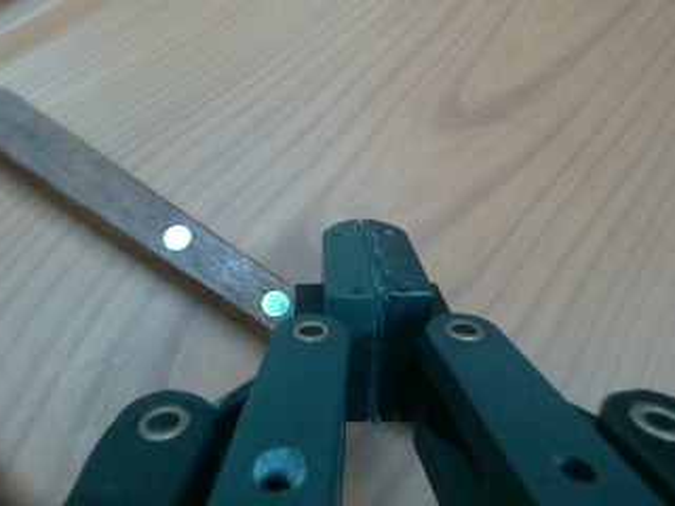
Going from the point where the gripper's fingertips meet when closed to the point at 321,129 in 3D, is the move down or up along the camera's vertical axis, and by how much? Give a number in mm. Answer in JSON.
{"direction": "up", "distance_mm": 39}

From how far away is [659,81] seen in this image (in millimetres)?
180

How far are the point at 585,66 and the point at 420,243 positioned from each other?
0.105m

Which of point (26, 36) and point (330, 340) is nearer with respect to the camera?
point (330, 340)

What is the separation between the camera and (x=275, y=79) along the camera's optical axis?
0.141 metres

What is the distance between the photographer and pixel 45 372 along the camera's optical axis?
97mm

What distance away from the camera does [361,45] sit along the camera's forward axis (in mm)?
154

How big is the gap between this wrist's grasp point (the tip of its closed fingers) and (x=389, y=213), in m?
0.026

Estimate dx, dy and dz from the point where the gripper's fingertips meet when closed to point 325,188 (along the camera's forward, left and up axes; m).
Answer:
(0.018, 0.007, 0.020)

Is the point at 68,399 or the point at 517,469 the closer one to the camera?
the point at 517,469

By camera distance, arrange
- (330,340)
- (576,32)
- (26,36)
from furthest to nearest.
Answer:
(576,32) → (26,36) → (330,340)

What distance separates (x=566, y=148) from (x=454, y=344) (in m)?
0.114

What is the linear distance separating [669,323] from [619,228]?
31 mm

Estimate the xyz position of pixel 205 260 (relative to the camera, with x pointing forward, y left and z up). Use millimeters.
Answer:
(107, 31, -2)

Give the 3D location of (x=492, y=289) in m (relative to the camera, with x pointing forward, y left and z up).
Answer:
(0.130, -0.043, -0.010)

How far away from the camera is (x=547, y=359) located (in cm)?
12.6

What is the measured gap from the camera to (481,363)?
0.067 meters

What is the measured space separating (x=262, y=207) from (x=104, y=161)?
42 millimetres

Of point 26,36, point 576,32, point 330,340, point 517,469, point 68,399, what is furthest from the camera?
point 576,32

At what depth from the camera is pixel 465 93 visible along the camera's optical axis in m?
0.155

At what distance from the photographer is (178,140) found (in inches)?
4.93

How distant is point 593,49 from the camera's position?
7.04 inches

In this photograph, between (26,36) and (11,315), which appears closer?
(11,315)

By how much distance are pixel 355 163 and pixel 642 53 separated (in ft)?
0.437

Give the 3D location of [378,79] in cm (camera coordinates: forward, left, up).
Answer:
(15.0, -1.3, 5.7)

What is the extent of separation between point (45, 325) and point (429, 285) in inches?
3.36

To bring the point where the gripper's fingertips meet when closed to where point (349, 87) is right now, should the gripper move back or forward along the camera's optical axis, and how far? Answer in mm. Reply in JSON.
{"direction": "forward", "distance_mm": 34}
